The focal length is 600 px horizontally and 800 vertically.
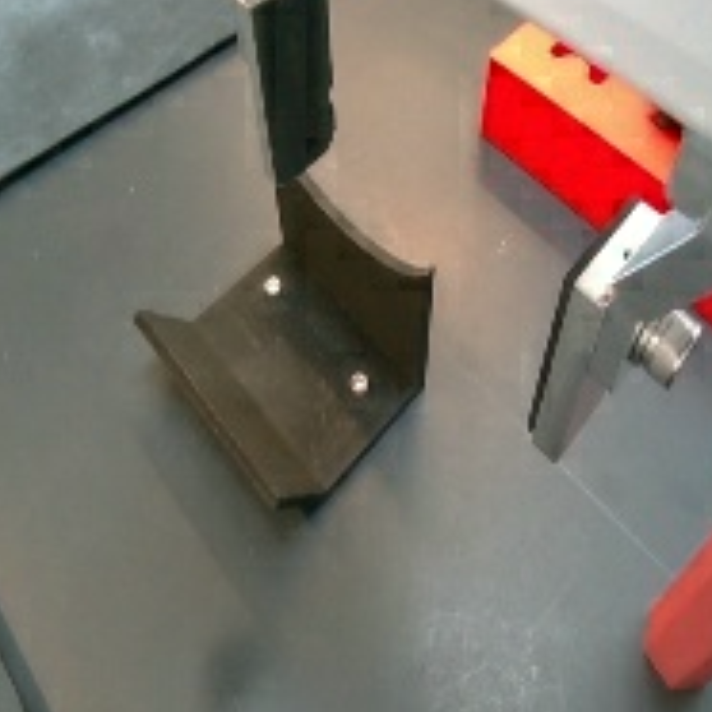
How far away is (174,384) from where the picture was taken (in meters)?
0.35

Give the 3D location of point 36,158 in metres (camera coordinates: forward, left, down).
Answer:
(0.438, 0.227, -0.105)

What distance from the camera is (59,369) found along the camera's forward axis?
1.177 feet

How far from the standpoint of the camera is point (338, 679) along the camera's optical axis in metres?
0.27

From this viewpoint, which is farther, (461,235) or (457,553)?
(461,235)

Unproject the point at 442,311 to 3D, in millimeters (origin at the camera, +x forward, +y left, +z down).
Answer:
(368, -54, -20)

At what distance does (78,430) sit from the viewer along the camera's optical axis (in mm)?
339

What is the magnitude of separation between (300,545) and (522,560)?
0.368 ft

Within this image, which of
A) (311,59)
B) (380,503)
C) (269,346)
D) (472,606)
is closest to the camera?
(311,59)

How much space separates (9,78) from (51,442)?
215 mm

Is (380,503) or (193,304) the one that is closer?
(380,503)

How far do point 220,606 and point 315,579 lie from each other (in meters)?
0.05

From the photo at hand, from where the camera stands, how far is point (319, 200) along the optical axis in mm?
330

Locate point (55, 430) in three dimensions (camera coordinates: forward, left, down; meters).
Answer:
(0.339, 0.167, 0.031)

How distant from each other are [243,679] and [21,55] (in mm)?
361

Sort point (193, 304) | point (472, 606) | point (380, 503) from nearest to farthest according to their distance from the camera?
point (472, 606)
point (380, 503)
point (193, 304)

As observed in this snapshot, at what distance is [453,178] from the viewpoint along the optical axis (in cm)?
42.2

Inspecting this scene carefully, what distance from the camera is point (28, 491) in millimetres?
323

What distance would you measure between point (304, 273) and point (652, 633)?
242 millimetres

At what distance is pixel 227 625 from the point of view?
0.29m

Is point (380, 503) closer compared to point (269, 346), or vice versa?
point (380, 503)

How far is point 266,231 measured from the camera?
0.40 m

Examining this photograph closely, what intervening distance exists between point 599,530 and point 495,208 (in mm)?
182
